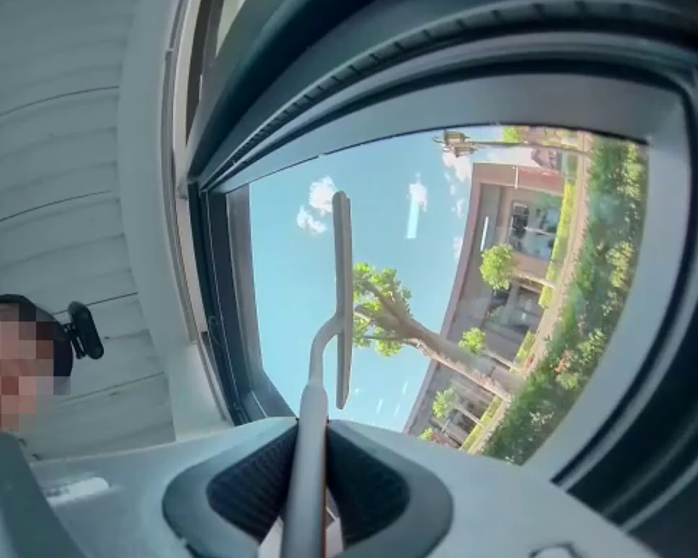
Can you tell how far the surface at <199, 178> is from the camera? 0.432 metres
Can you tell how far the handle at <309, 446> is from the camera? 0.078 metres
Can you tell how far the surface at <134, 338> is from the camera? 1.060 metres
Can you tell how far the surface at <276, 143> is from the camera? 0.200 metres
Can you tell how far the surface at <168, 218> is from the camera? 0.901 metres
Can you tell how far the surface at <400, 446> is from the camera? 0.067 metres
